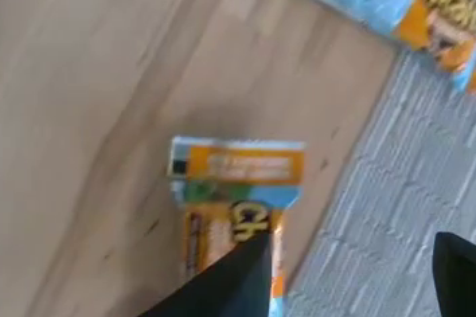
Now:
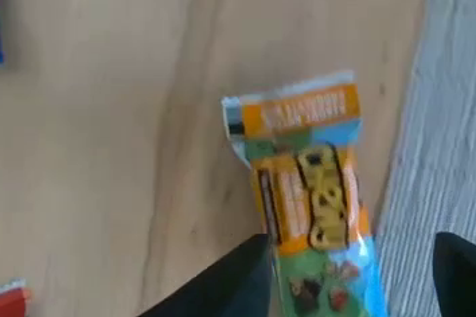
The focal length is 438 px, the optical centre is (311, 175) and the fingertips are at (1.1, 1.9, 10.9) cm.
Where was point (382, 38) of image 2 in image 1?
[336, 117]
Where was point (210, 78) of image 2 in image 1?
[165, 112]
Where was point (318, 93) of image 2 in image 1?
[266, 153]
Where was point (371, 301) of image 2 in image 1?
out of view
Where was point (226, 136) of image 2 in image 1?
[167, 172]
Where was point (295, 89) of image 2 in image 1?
[246, 144]
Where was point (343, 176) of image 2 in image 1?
[271, 238]
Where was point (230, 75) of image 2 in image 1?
[186, 115]
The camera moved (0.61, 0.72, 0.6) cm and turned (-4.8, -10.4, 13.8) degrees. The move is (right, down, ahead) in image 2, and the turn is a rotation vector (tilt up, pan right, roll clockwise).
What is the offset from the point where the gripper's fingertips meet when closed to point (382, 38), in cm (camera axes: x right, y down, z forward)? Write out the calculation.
In image 1: (336, 117)
Lens distortion: small
Without the rotation = (336, 117) rotated by (4.8, 10.4, -13.8) degrees = (398, 63)
Shift in y = 63 - 38 = 25 px
Pixels from centre = 63 - 175 = -112 px
Depth = (focal length * move down - pixels from centre * move ahead) / shift = (438 * 0.72 - (-112) * 0.6) / 25 = (315.36 - (-67.2)) / 25 = 382.56 / 25 = 15.3 cm
Right of the camera = (x - centre x) * depth / focal length = (382 - 311) * 15.3 / 438 = 2.5 cm
Down from the camera = (y - centre y) * depth / focal length = (38 - 175) * 15.3 / 438 = -4.8 cm
From the fingertips = (right, down, depth) - fingertips = (2.5, -4.8, 15.3) - (1.1, 1.9, 10.9) = (1.4, -6.7, 4.4) cm
Would closing now pinch that exact spot? no
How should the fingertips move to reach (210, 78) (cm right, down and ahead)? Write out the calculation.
In image 1: (165, 112)
Lens distortion: small
Without the rotation = (165, 112) rotated by (4.8, 10.4, -13.8) degrees = (233, 104)
Shift in y = 104 - 78 = 26 px
Pixels from centre = 104 - 175 = -71 px
Depth = (focal length * move down - pixels from centre * move ahead) / shift = (438 * 0.72 - (-71) * 0.6) / 26 = (315.36 - (-42.6)) / 26 = 357.96 / 26 = 13.8 cm
Right of the camera = (x - centre x) * depth / focal length = (210 - 311) * 13.8 / 438 = -3.2 cm
Down from the camera = (y - centre y) * depth / focal length = (78 - 175) * 13.8 / 438 = -3.1 cm
From the fingertips = (right, down, depth) - fingertips = (-3.2, -3.1, 13.8) - (1.1, 1.9, 10.9) = (-4.3, -5.0, 2.9) cm
Would closing now pinch that exact spot? no
